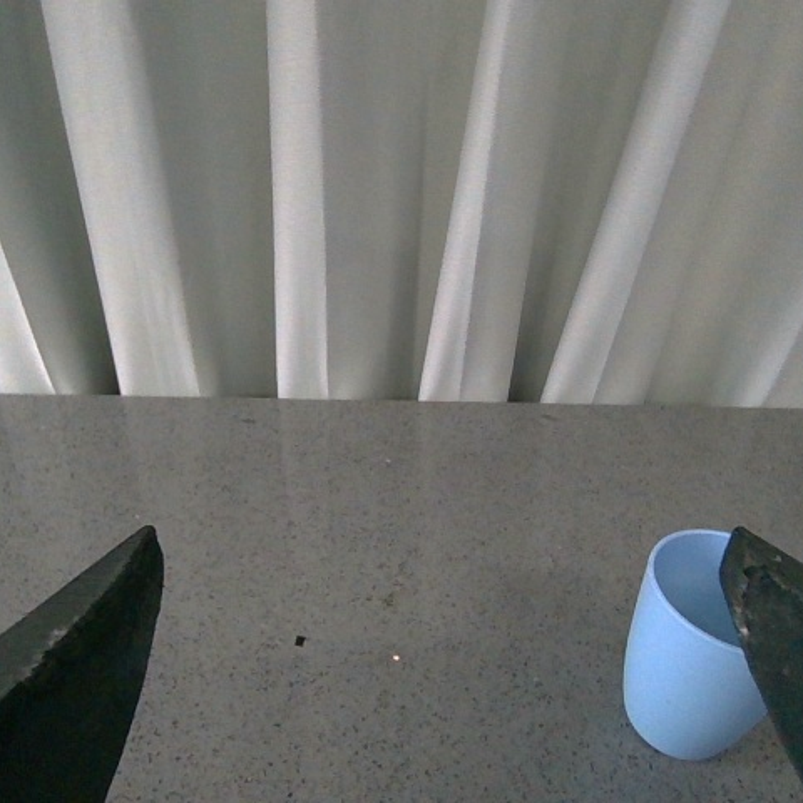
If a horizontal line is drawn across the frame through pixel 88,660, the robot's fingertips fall above it.
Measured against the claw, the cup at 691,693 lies right.
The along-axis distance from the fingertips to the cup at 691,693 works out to 0.12 metres.
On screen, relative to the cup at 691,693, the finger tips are higher.
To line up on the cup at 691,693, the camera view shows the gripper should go down.
